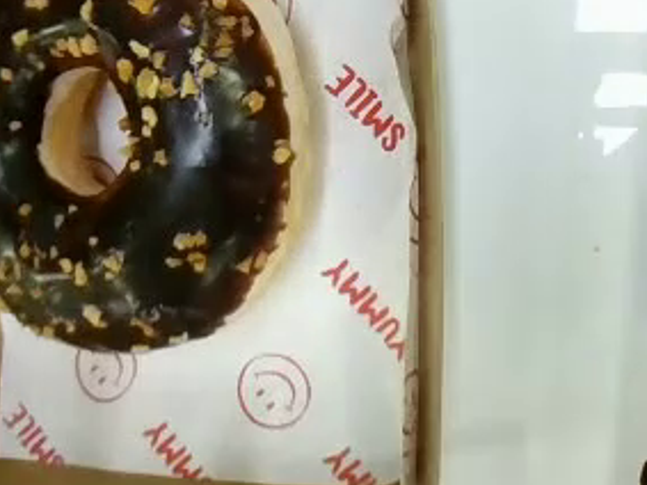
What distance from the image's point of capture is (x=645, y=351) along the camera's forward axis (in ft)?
0.548

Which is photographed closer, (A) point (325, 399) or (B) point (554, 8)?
(B) point (554, 8)

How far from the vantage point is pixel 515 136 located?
0.165m

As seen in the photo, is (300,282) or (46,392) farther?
(46,392)

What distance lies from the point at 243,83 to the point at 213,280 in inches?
1.45

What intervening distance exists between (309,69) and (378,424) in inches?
3.17

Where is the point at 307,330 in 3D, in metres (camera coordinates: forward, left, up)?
(0.187, 0.004, -0.020)

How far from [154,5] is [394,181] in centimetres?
6.2

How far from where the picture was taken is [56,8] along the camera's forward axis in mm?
149

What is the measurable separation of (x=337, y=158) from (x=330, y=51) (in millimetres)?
23

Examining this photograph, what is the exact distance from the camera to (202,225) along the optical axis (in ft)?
0.488

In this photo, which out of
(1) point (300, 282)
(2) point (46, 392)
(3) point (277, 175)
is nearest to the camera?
(3) point (277, 175)

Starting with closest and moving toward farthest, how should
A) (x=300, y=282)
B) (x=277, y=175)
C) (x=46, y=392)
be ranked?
(x=277, y=175) → (x=300, y=282) → (x=46, y=392)

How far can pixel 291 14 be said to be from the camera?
17.0 centimetres

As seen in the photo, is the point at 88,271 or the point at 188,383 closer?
the point at 88,271

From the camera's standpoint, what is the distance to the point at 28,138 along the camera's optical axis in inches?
6.50

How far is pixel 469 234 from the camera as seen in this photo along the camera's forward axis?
172mm

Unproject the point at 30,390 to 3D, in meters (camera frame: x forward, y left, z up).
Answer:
(0.207, 0.077, -0.039)

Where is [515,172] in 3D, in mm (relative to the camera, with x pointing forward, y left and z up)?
(167, -39, 14)

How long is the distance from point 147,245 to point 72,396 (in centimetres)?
7.4

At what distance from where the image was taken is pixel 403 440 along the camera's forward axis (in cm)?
18.4

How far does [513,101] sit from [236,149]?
0.190 ft

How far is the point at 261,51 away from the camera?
14.6 centimetres
